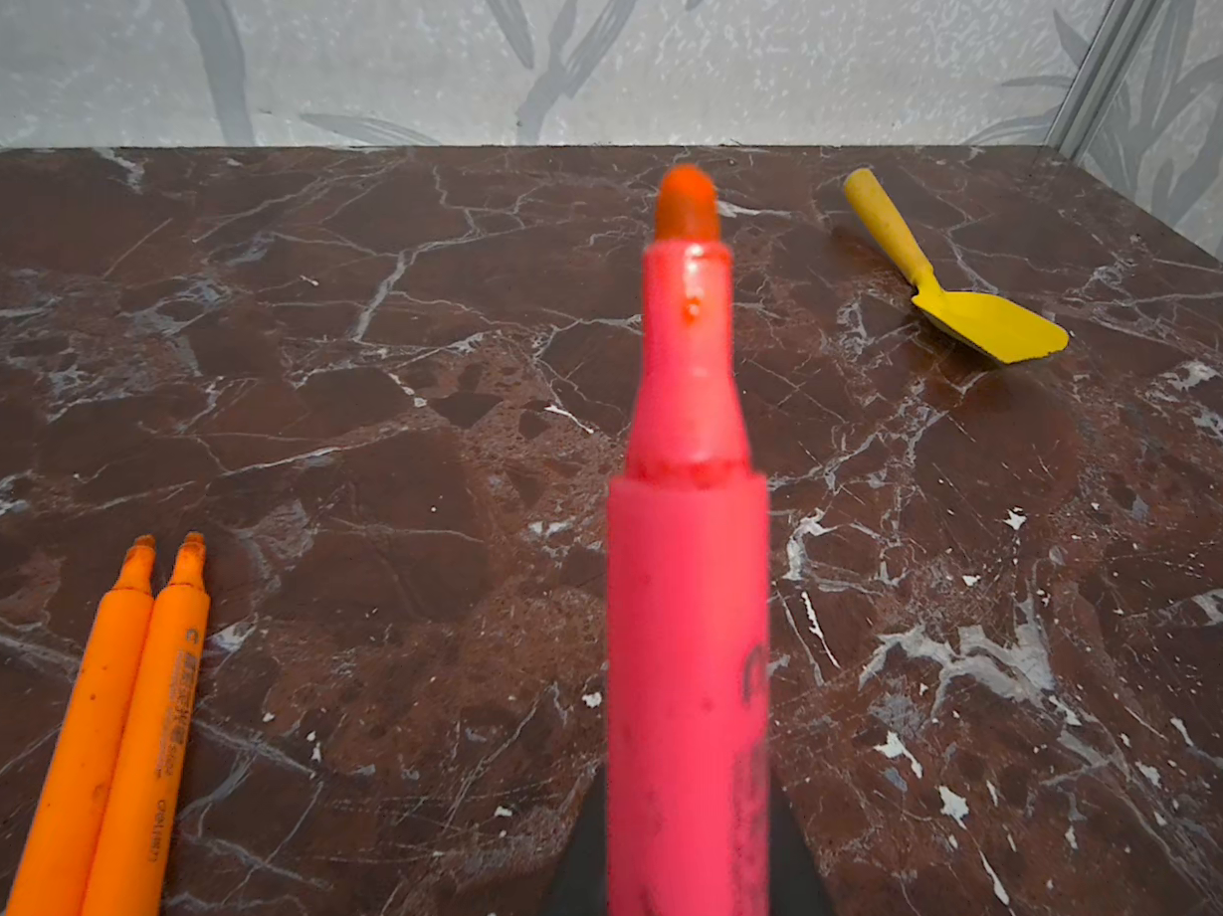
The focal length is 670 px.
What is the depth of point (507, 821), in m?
0.203
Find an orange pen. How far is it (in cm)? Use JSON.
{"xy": [133, 841], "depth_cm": 17.4}
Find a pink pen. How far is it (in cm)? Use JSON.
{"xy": [685, 493], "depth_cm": 5.5}
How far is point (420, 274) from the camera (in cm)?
38.3
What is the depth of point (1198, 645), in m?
0.290
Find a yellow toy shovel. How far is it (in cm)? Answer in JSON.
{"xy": [983, 319], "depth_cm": 43.5}
